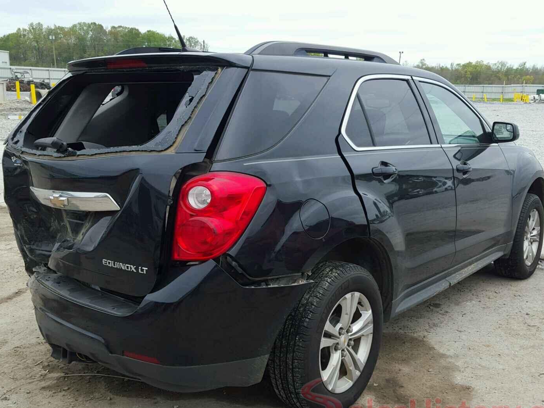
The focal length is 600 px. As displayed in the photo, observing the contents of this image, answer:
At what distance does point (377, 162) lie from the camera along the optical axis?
129 inches

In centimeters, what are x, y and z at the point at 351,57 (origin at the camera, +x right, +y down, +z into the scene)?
(52, -95, 392)

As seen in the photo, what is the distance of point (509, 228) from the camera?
191 inches

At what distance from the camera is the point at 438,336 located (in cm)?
413

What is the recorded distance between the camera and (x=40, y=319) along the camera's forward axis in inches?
120

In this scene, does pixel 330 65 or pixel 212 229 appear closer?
pixel 212 229

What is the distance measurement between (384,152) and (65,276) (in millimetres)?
1828

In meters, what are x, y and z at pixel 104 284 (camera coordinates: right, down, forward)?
(-0.76, 0.37, 2.75)

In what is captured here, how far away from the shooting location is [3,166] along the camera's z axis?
11.4 ft

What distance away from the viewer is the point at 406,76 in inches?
153

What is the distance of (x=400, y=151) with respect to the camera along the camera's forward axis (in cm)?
354

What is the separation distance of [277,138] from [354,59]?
1.13 meters

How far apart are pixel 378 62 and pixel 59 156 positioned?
208cm

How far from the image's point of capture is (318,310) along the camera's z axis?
277 centimetres

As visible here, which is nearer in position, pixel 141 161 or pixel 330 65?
pixel 141 161

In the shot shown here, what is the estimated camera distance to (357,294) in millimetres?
3041

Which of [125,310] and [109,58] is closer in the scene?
[125,310]

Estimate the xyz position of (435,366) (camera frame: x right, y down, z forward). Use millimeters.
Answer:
(1003, 999, 3651)

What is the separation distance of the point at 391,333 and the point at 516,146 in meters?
2.08

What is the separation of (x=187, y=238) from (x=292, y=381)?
34.0 inches

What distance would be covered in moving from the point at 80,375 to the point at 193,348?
1283 mm
